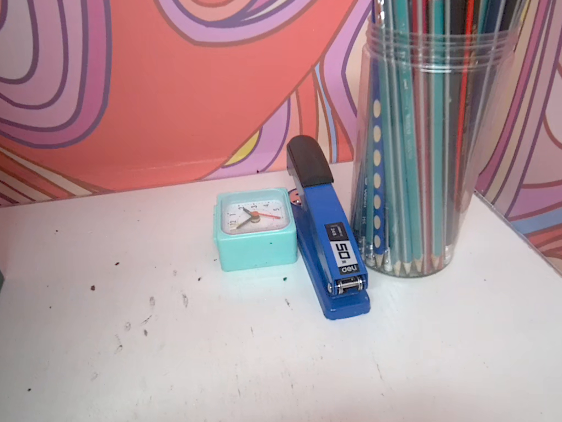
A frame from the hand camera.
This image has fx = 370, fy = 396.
What's the end-to-end length of the pen cup? Roughly is fine.
15 cm.
Width across the small teal square clock, please. Roughly is fine.
6 cm.
Of the blue stapler and the pen cup, which has the smaller depth?
The pen cup.
For my lab report, what is the width of the pen cup? Roughly is fine.
8 cm.
